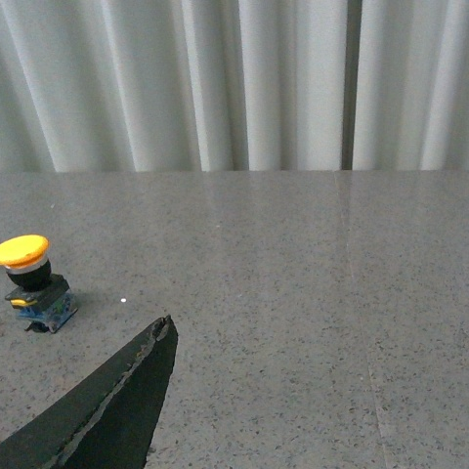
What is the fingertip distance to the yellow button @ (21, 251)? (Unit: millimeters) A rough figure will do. 291
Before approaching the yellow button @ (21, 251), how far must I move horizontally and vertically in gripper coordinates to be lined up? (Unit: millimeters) left by 215, down by 87
